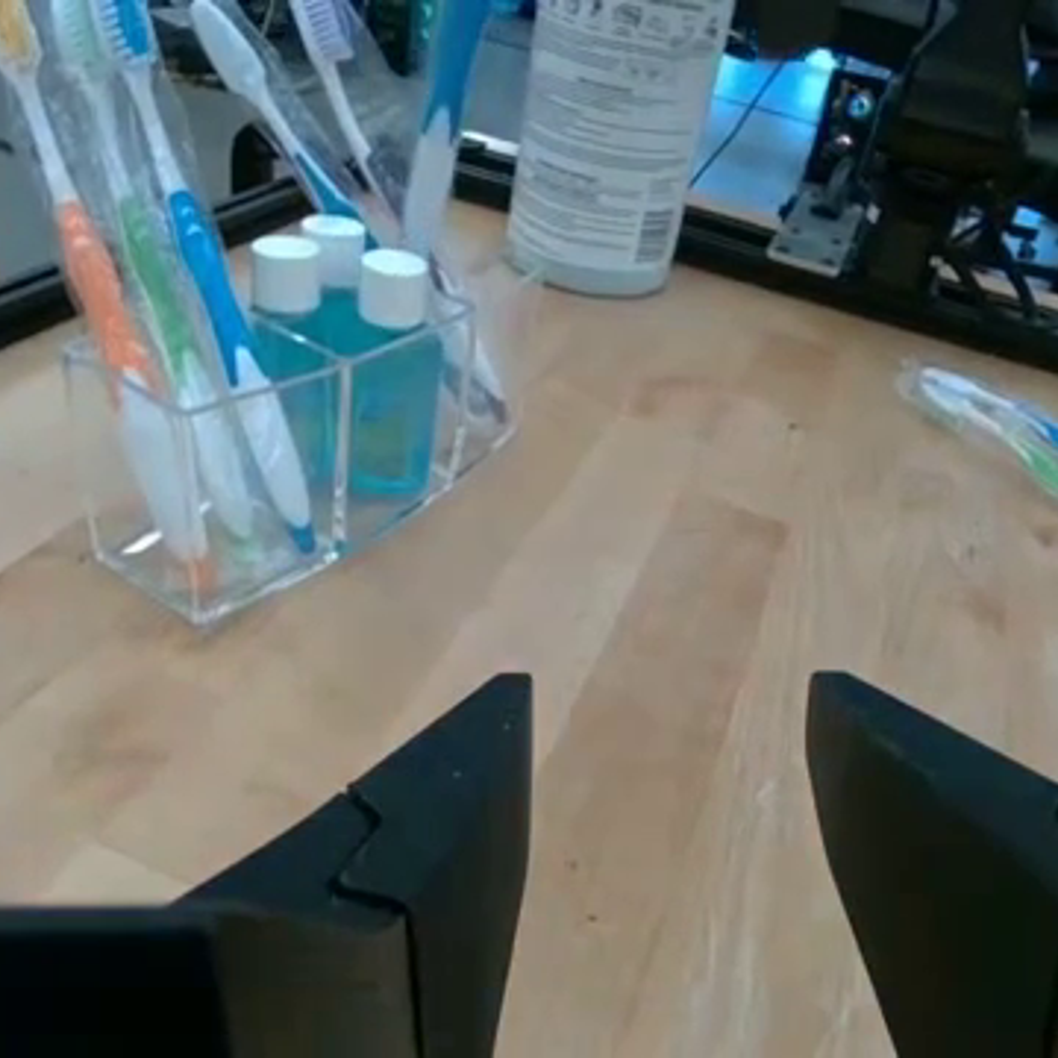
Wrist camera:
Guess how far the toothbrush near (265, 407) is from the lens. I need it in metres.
0.289 metres
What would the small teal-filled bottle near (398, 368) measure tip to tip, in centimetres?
8.8 centimetres
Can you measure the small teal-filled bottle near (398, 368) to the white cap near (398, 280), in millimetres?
29 millimetres
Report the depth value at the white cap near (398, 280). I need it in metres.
0.316 metres
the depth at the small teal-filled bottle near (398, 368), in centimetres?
32.4 centimetres
